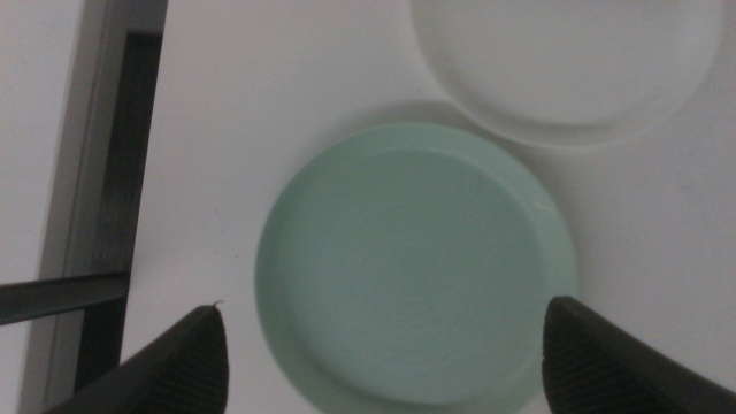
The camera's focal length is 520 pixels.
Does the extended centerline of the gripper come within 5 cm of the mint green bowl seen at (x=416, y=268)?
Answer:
No.
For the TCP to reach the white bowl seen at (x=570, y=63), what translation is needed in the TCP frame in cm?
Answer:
12.3 cm to the right, 3.9 cm up, 23.6 cm forward.
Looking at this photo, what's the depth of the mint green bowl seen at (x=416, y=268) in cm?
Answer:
31.3 cm.
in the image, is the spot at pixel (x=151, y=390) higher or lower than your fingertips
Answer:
Lower.
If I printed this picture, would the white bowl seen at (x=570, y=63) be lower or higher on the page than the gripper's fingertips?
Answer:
Higher.
